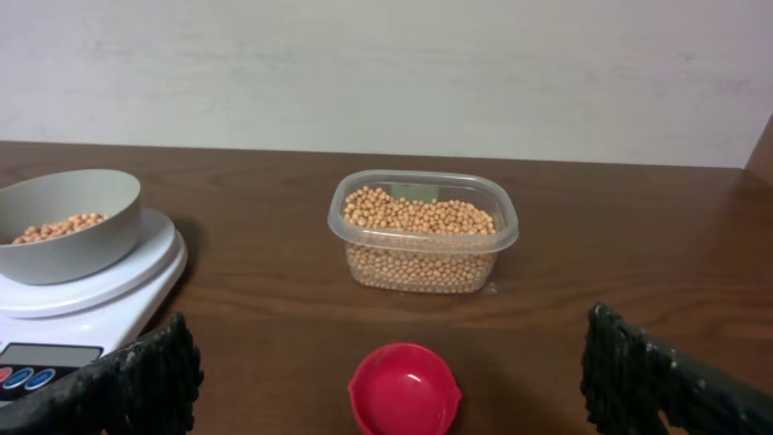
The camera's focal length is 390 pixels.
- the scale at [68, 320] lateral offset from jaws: left 23cm
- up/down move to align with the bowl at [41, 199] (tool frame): down 6cm
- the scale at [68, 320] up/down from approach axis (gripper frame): down 12cm
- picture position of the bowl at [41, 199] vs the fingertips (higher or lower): higher
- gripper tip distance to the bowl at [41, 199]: 39cm
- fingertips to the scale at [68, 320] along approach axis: 15cm
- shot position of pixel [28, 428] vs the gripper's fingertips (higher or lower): lower
